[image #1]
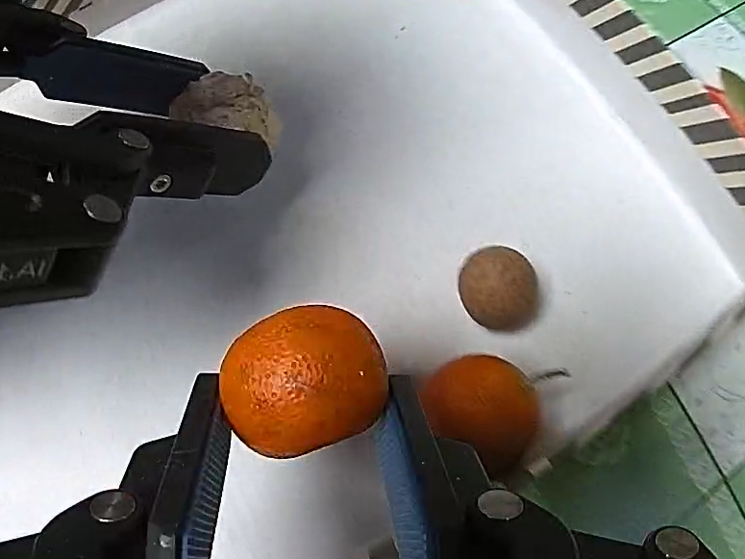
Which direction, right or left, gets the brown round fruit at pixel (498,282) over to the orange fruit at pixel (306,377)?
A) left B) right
A) left
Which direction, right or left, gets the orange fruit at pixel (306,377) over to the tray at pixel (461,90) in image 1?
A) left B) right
B) right
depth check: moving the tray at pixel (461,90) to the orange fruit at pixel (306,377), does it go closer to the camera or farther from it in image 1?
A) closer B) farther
A) closer
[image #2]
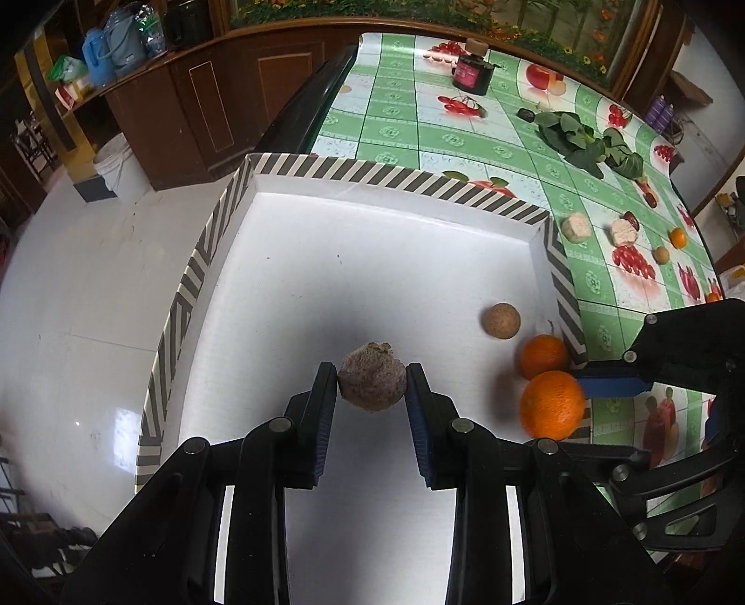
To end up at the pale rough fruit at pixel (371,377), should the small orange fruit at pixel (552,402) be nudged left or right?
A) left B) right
A) left
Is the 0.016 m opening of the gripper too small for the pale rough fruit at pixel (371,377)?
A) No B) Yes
B) Yes
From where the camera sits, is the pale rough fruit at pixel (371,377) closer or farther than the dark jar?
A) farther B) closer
B) closer
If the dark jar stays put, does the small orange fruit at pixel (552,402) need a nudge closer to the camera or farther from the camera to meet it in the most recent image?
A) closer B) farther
B) farther
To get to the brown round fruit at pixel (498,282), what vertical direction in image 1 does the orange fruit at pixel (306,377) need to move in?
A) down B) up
B) up
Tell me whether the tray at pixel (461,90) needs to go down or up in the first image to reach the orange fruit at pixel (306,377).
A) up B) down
B) down
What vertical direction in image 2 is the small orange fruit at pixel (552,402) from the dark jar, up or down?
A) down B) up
A) down
